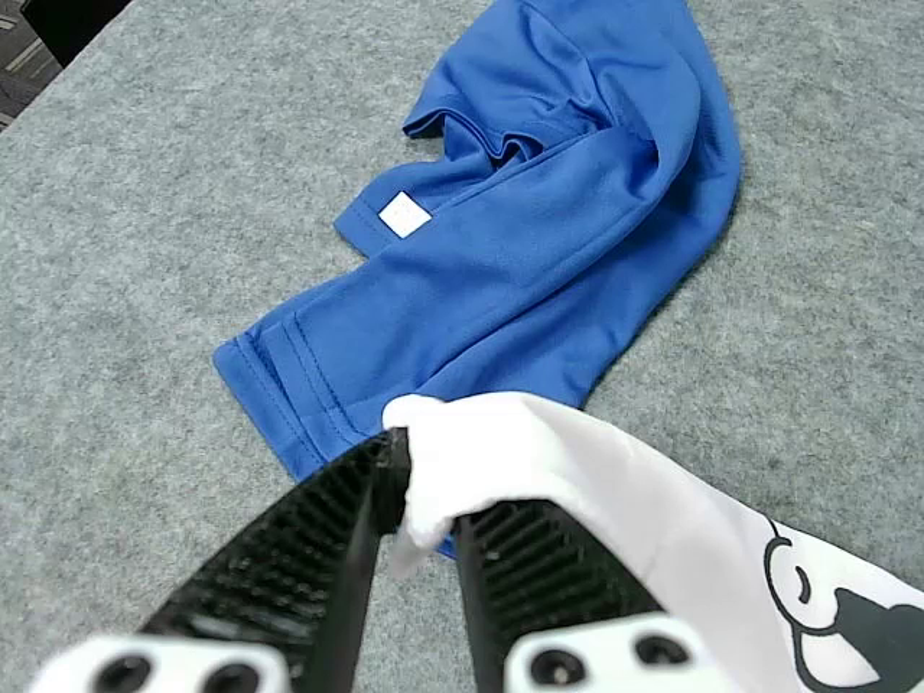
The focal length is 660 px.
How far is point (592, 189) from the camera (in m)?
0.27
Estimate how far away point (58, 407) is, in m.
0.31
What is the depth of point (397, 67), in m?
0.36
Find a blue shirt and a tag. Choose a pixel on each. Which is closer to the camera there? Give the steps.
Blue shirt: pixel (578, 231), depth: about 26.0 cm
Tag: pixel (403, 215), depth: about 30.2 cm
Compare the depths: 26.0 < 30.2
Closer to the camera: blue shirt
